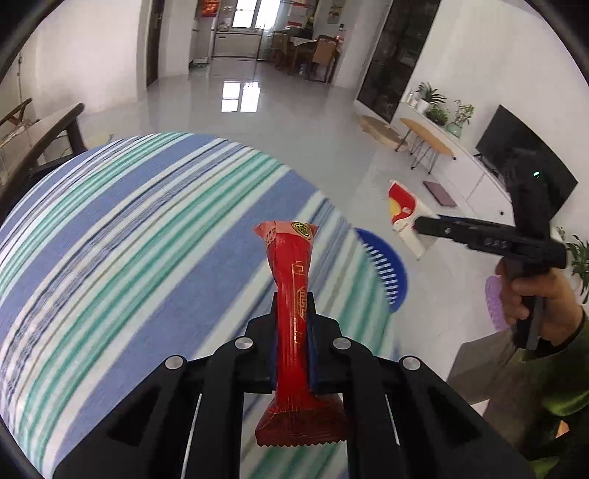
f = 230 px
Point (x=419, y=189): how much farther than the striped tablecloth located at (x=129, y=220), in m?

1.206

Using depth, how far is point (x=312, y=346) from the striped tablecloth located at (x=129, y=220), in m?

0.249

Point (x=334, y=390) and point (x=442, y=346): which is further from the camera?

point (x=442, y=346)

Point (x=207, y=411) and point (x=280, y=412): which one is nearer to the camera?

point (x=207, y=411)

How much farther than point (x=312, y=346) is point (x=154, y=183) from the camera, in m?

0.176

